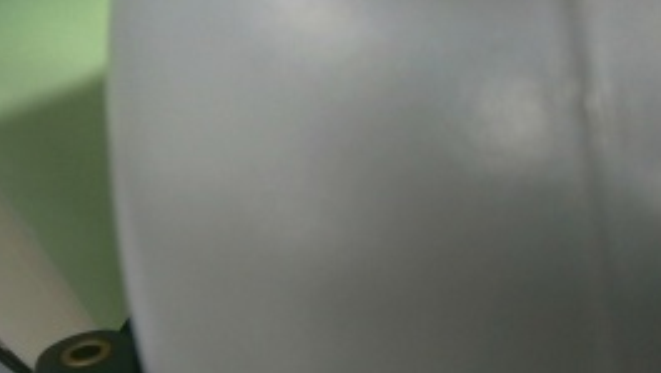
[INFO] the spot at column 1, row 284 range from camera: 12.4 cm.
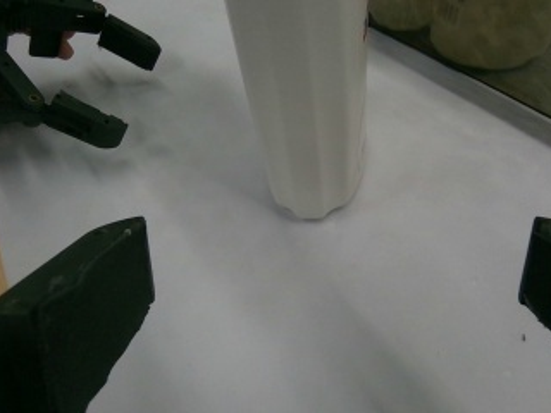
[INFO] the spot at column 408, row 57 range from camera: 27.5 cm.
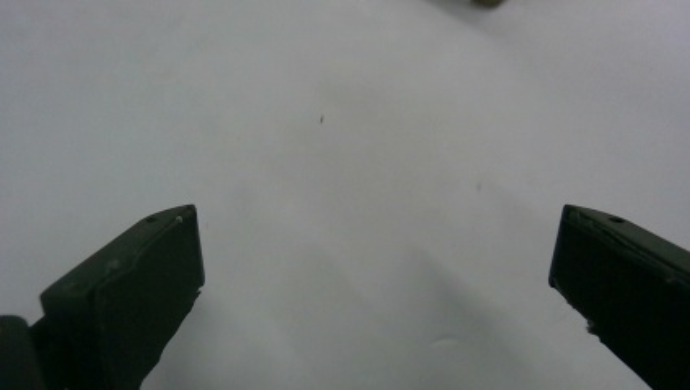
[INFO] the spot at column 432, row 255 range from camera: 13.1 cm.
